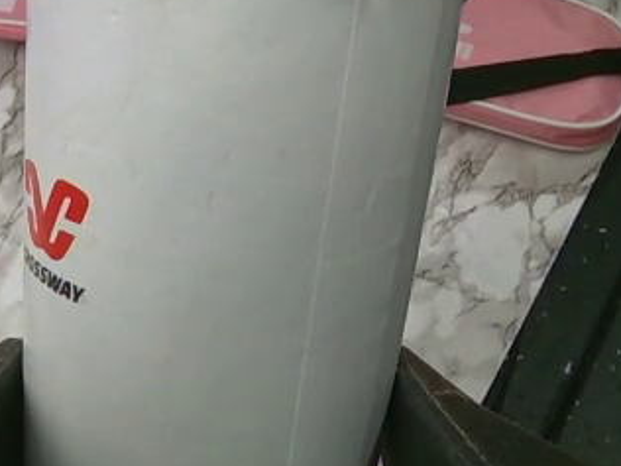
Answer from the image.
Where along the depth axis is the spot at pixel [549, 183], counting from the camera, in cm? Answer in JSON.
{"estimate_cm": 43.1}

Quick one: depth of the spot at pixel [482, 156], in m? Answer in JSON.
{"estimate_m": 0.440}

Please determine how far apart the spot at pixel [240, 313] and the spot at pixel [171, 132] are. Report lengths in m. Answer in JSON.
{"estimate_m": 0.024}

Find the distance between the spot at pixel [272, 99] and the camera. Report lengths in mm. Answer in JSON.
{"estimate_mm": 89}

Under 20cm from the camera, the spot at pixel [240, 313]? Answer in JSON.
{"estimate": true}

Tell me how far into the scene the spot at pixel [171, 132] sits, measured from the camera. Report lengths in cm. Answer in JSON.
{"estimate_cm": 9.1}

